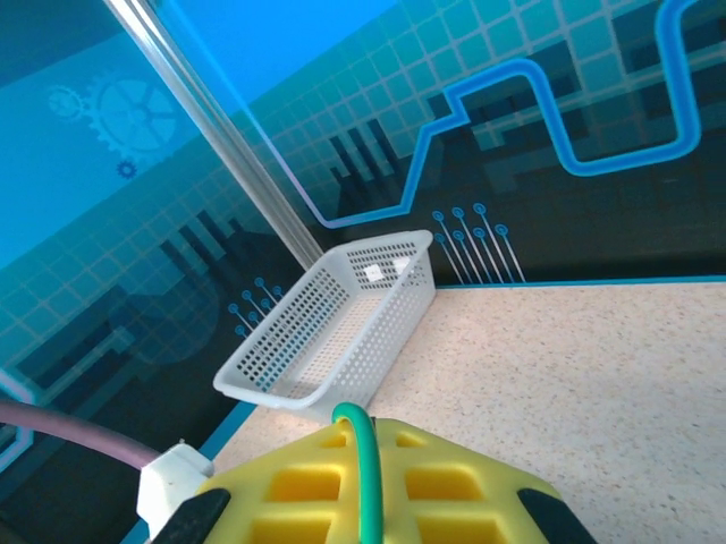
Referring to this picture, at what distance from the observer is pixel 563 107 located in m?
0.468

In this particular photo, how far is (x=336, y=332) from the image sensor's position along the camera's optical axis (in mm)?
814

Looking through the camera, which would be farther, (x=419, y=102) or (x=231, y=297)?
(x=231, y=297)

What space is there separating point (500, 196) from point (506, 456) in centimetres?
32.4

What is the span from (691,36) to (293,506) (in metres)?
0.485

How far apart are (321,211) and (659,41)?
1.873 ft

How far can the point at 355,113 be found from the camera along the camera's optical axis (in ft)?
2.079

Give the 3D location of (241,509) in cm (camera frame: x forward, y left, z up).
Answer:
(5.9, 1.7, -3.1)

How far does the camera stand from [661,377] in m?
0.421

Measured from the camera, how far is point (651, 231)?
503 millimetres

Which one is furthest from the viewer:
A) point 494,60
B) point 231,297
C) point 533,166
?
point 231,297

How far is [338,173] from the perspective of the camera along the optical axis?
73.9 cm

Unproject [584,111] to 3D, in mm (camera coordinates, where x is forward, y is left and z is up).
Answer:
(460, -230, 172)

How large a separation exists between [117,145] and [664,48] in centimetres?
73.7

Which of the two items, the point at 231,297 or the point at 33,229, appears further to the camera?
the point at 231,297

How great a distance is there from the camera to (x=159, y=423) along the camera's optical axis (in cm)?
73.0

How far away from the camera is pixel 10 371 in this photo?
605 mm

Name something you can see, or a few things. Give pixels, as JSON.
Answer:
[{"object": "green strand", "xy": [361, 442]}]
